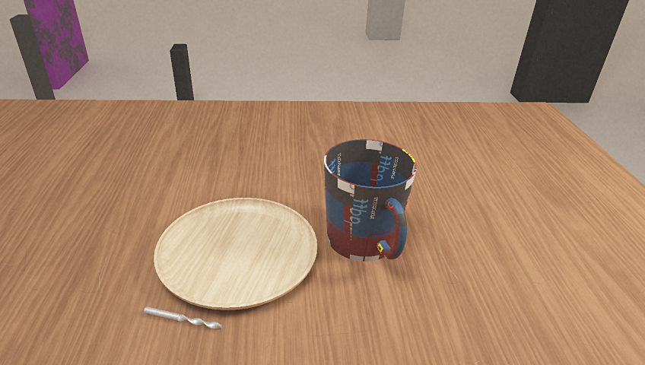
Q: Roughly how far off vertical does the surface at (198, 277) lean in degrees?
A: 90
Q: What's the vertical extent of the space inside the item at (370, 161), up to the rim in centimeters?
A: 8.7
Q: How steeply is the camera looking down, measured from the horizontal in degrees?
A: 34
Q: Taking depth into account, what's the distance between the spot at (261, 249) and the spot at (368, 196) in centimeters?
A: 12.4
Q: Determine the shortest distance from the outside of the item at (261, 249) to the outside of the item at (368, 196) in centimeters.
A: 1.3
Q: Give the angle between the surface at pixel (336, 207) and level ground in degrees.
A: 85
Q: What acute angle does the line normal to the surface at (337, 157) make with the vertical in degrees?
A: 86
